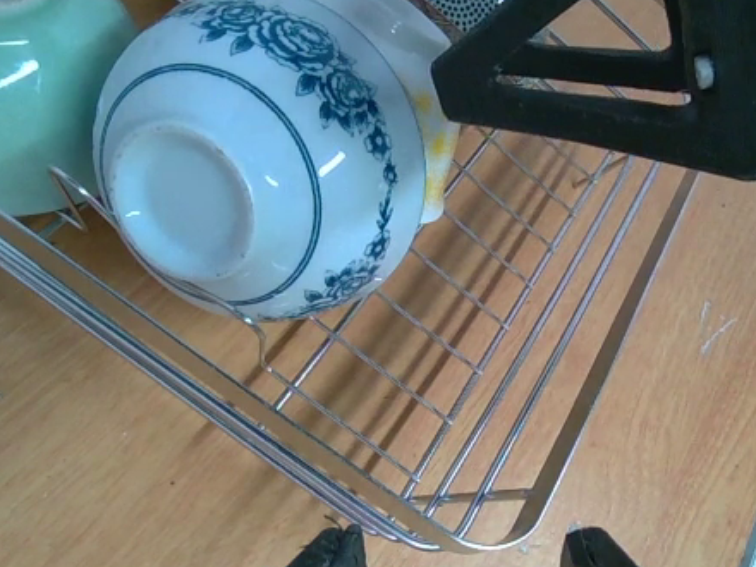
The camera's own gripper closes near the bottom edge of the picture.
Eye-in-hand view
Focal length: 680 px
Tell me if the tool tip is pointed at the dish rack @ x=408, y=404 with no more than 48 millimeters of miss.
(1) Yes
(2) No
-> 2
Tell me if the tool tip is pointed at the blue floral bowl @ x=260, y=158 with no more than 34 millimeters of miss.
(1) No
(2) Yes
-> 1
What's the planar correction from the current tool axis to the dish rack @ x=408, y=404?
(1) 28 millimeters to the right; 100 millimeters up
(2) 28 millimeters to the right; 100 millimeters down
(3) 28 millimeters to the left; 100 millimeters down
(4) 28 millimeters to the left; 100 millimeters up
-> 3
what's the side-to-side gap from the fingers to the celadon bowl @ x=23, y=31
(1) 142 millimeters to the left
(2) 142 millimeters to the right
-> 1
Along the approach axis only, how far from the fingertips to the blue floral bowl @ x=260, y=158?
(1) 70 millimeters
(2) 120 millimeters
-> 2
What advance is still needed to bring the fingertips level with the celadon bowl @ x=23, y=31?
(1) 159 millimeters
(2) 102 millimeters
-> 1
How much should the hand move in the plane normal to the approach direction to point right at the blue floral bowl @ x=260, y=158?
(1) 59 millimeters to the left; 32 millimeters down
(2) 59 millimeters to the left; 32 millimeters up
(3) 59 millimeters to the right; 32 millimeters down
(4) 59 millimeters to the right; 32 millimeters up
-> 2
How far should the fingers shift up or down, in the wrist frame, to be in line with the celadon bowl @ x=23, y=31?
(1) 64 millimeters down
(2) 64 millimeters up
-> 2
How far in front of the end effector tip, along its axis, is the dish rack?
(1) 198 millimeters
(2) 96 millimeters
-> 1
